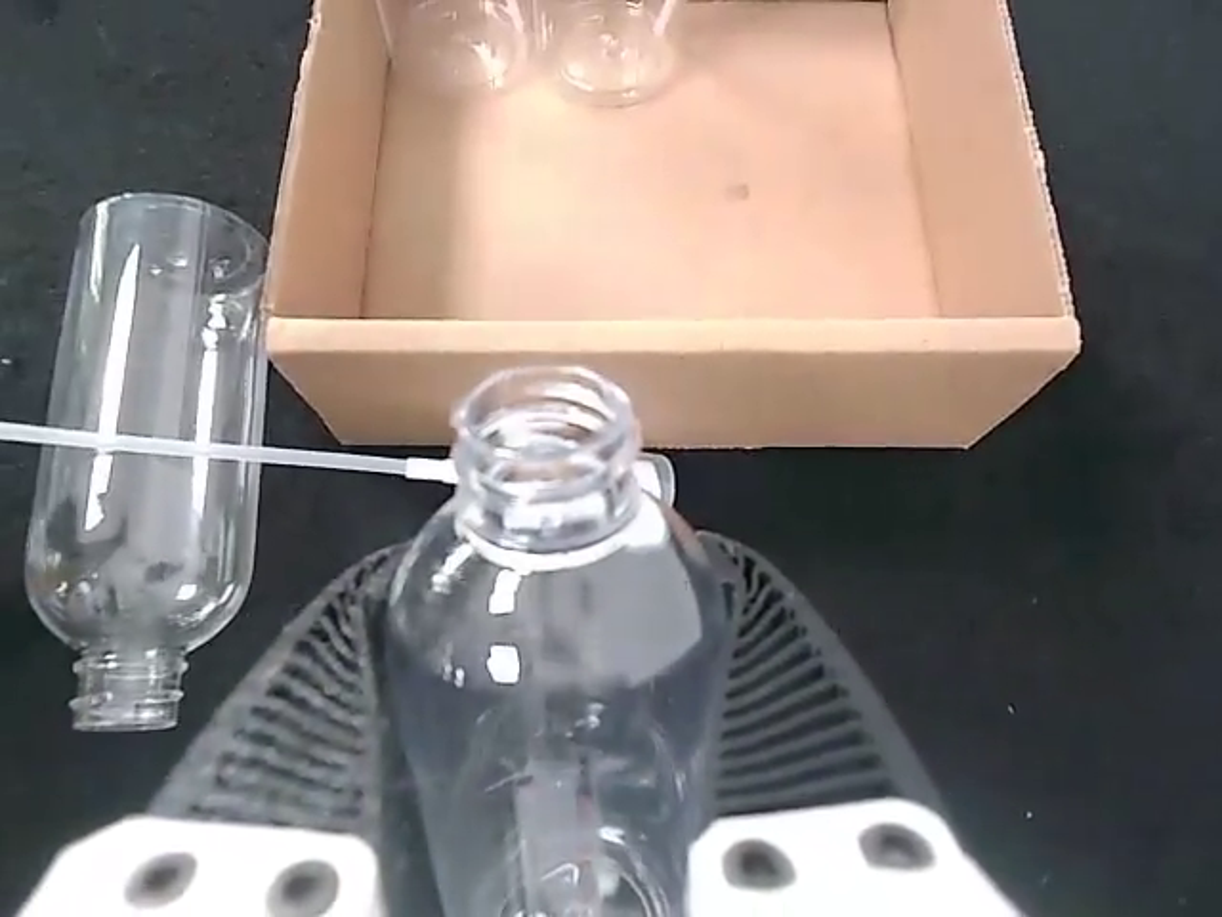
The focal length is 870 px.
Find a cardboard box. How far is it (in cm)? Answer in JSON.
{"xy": [804, 247], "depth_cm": 23.1}
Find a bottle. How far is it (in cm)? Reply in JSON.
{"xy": [142, 539], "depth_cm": 17.3}
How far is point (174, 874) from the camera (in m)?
0.075
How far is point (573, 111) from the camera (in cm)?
24.7
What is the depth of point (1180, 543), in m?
0.205
